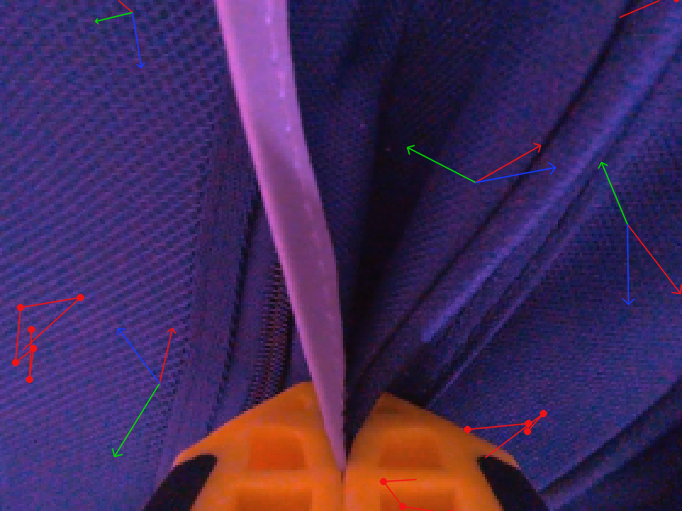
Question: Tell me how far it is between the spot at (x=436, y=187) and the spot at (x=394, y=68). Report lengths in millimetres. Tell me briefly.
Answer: I'd say 24 mm.

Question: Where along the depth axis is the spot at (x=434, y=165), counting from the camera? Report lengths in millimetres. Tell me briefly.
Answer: The depth is 82 mm.

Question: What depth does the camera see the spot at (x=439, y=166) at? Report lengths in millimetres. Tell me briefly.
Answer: Somewhere near 81 mm.

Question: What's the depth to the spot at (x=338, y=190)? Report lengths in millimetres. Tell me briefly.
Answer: Looks like 82 mm.

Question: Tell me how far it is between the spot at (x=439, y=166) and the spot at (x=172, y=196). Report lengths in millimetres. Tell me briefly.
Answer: They're about 52 mm apart.

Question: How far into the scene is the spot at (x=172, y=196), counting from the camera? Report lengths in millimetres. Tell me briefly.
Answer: Its depth is about 80 mm.

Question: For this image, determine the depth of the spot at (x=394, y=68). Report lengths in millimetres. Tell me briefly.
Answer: Its depth is about 78 mm.

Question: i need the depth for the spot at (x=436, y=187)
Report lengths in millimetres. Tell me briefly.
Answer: Looks like 80 mm.

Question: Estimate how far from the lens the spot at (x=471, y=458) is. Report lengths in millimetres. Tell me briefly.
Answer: I'd estimate 63 mm.

